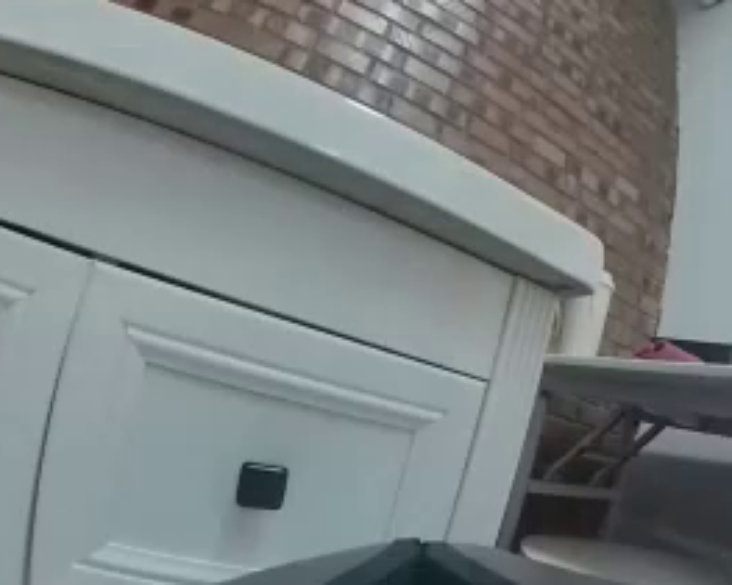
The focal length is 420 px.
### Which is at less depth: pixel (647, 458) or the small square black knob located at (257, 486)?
The small square black knob located at (257, 486)

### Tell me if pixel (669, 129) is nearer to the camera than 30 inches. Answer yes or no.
No

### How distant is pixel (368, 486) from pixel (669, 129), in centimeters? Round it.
178 centimeters

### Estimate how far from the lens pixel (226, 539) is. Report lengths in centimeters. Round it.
25 centimeters

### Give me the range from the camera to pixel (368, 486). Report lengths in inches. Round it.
11 inches

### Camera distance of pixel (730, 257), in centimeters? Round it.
108 centimeters

